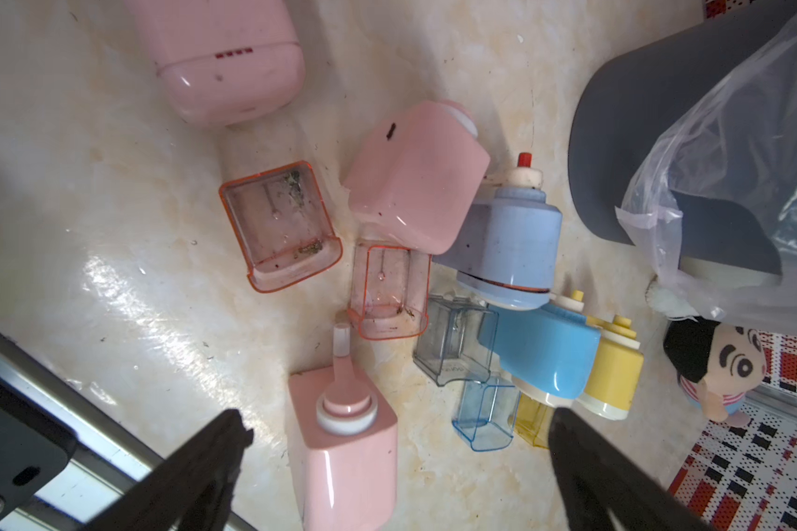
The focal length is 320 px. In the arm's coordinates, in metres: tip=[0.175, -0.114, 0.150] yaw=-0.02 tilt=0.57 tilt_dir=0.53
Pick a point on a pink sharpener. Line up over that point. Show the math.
Pink sharpener: pixel (343, 455)
Spot straight below the gripper: (294, 289)
Gap right in the picture ~ 0.006 m
Gap up in the picture ~ -0.064 m
Picture right, in the arm's axes = (cos(yaw), sin(yaw)) = (cos(-0.02), sin(-0.02)) = (1.000, -0.020)
Picture up, in the arm's axes = (-sin(yaw), cos(yaw)) = (0.020, 1.000)
Move = gap right * picture right + gap up * picture up = 0.006 * (1.000, -0.020) + (-0.064) * (0.020, 1.000) = (0.005, -0.064) m
New position = tip + move = (0.175, -0.114) + (0.005, -0.064) = (0.180, -0.178) m
Distance to move = sqrt(0.005**2 + (-0.064)**2) = 0.064 m
Lined up to begin with (within 0.02 m)? 0.064 >= 0.02, so no
